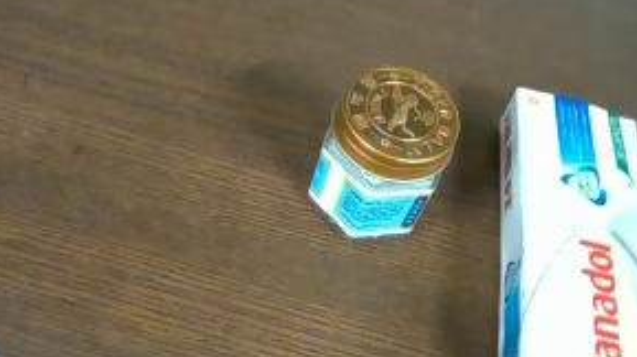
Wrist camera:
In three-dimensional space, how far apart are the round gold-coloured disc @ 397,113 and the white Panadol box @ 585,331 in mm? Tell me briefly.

Straight line: 87 millimetres.

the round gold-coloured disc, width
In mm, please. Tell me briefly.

My estimate is 38 millimetres.

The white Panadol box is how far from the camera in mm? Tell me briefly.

216 millimetres.

